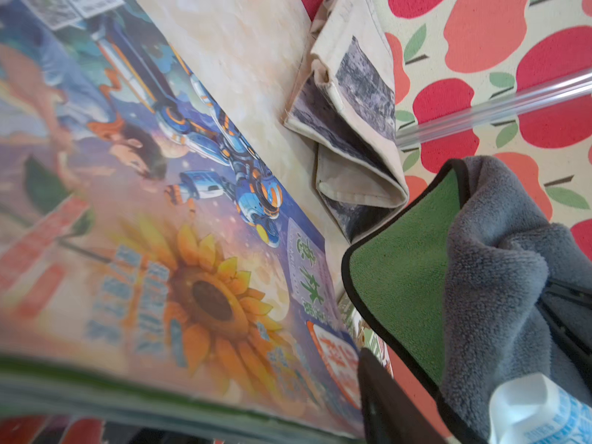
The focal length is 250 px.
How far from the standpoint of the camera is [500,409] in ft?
0.375

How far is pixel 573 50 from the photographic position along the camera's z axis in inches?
19.53

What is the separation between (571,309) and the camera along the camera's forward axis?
153 mm

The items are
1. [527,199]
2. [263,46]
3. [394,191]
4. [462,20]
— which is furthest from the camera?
[462,20]

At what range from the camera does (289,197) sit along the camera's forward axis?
258mm

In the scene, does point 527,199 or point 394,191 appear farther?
point 394,191

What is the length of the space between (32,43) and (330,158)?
290 mm

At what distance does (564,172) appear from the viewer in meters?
0.504

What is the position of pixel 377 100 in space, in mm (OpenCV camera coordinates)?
(142, -198, 431)

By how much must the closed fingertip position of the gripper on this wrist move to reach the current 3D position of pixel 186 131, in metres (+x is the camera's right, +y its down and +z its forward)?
(-0.066, -0.102, 0.057)

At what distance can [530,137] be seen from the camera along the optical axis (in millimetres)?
556

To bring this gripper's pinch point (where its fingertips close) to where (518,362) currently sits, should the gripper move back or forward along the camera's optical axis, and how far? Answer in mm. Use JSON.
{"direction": "forward", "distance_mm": 32}

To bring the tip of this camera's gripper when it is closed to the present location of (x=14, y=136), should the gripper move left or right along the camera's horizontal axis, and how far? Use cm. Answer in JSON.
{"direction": "left", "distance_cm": 7.1}

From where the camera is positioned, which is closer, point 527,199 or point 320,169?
point 527,199

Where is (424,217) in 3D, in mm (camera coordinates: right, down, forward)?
(114, -4, 223)

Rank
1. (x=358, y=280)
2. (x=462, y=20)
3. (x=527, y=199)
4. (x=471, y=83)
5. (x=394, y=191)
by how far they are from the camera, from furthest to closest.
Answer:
(x=471, y=83) > (x=462, y=20) > (x=394, y=191) > (x=358, y=280) > (x=527, y=199)

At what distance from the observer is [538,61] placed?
0.518 m

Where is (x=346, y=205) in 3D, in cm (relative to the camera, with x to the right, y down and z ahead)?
(7.3, -2.2, 36.3)

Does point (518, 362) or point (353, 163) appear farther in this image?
point (353, 163)

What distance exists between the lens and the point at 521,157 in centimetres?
55.0

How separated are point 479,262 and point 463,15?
1.762ft

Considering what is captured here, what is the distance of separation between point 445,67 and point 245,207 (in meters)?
0.594

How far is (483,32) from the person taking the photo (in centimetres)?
47.8

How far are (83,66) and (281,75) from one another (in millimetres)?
244

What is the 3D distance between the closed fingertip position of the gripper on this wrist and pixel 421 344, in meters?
0.138

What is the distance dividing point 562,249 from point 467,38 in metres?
0.512

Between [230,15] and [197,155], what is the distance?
16.1 cm
